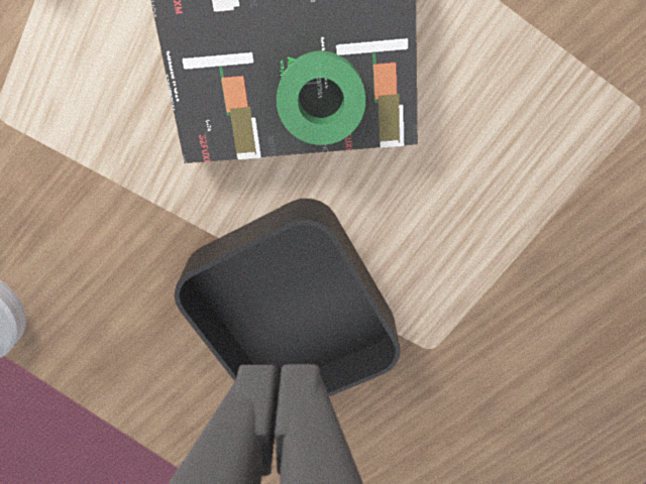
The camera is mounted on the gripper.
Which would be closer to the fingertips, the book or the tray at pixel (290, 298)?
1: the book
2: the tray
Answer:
1
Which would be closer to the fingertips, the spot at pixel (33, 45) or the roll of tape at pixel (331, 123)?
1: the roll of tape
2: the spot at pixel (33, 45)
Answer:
1
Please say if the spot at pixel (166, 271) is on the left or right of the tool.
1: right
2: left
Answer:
2
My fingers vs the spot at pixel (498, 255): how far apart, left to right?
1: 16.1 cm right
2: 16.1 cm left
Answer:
1
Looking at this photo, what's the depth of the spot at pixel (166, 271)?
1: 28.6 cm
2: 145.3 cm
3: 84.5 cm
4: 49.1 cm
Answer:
4
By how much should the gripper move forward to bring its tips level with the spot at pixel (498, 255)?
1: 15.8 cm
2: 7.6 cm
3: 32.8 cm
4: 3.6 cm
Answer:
3
